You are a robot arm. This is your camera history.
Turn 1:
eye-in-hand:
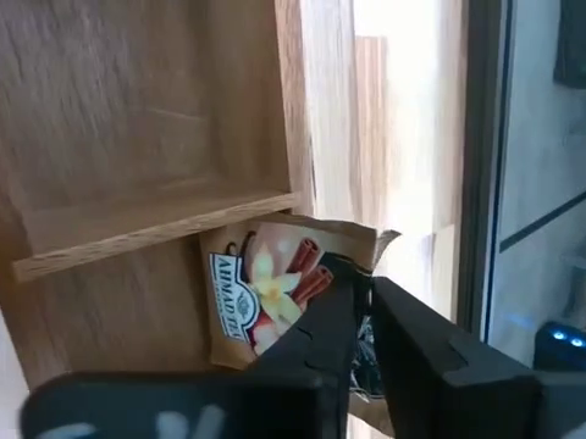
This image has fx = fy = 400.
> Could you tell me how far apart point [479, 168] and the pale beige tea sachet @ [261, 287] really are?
19.1 cm.
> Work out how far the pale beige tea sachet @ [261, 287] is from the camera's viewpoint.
12.1 cm.
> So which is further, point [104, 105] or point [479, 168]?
Point [479, 168].
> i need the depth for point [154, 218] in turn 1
10.0 cm.
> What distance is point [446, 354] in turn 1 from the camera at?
6.3 cm.
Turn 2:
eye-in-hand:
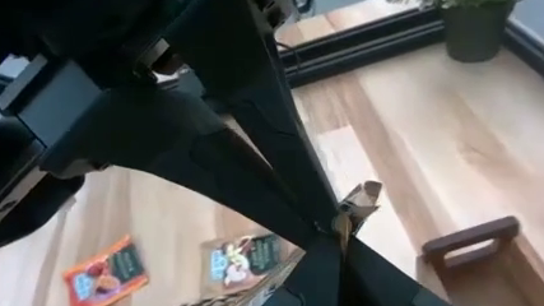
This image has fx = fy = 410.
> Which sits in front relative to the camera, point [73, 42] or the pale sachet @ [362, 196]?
Point [73, 42].
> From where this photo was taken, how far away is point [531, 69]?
47.1 cm.
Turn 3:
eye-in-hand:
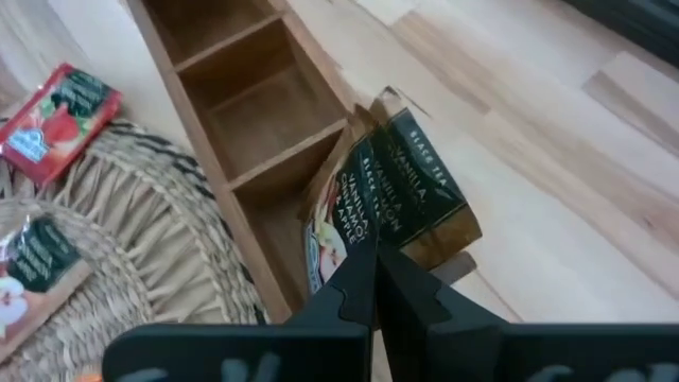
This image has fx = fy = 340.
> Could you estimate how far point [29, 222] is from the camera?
20.0 cm.
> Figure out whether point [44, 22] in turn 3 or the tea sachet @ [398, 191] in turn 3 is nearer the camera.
The tea sachet @ [398, 191] in turn 3.
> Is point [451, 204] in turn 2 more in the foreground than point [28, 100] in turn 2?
Nope.
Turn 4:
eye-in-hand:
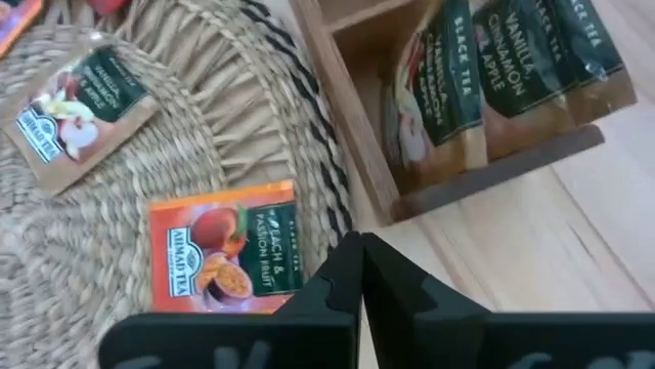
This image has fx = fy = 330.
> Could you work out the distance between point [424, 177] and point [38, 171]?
20.2 cm.
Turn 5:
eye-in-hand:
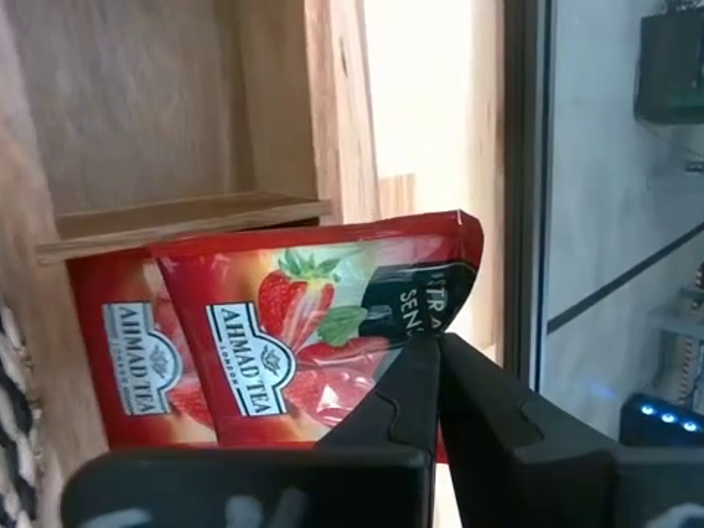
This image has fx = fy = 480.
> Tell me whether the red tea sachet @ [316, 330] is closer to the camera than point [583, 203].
Yep.
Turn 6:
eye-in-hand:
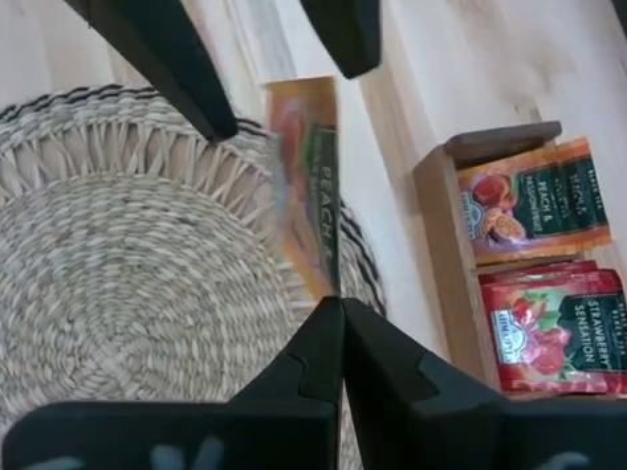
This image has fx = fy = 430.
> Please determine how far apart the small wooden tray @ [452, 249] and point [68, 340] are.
25.0 cm.
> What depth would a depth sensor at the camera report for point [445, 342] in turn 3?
5.3 cm.
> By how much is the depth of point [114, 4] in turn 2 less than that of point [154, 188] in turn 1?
3.6 cm.
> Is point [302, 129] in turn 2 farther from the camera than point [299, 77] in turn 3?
Nope.
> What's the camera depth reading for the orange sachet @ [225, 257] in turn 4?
16.1 cm.
